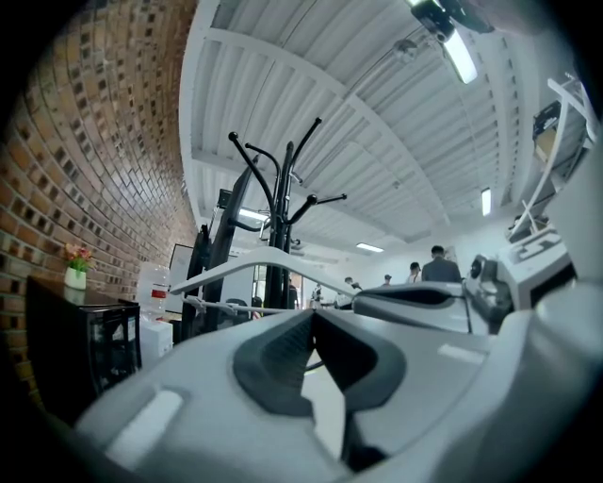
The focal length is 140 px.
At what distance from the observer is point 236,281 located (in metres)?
1.74

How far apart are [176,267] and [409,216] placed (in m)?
4.39

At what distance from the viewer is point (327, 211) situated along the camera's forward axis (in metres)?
2.90

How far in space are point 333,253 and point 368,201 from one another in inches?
106.83

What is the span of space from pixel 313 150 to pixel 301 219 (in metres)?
1.73

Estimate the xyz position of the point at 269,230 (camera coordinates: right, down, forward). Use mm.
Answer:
(-91, -22, 333)

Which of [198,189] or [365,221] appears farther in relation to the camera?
[365,221]

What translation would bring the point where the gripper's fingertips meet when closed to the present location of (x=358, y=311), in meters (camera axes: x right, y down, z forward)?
(0.036, 0.009, 0.002)

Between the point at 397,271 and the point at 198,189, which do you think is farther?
the point at 397,271

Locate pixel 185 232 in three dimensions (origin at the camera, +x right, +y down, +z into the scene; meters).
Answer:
(-2.000, -0.121, 1.893)

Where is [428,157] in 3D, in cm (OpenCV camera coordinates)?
(169.5, -116.9, 146.6)

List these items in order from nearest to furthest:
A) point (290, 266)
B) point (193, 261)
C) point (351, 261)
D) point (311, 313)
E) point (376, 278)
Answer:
point (311, 313) → point (290, 266) → point (193, 261) → point (376, 278) → point (351, 261)

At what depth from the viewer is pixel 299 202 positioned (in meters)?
2.63

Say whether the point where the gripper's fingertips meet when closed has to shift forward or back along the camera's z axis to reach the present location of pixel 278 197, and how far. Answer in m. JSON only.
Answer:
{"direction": "forward", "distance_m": 0.262}

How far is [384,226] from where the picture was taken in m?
3.35

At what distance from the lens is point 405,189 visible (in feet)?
6.98

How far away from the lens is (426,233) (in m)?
3.46

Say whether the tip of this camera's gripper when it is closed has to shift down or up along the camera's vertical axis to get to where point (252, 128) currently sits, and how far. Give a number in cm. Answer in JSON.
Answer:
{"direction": "up", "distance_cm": 132.7}

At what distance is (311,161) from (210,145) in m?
1.37

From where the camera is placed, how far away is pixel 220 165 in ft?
5.32

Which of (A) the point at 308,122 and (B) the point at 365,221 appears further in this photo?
(B) the point at 365,221

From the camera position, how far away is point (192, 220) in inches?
85.00

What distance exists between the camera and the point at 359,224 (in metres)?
3.39

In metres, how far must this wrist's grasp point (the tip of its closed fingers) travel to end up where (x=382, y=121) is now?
1.69

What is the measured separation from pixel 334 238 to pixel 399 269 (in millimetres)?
2255

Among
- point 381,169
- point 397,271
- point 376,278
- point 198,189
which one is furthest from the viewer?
point 376,278

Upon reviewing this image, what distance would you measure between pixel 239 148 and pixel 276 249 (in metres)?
0.24
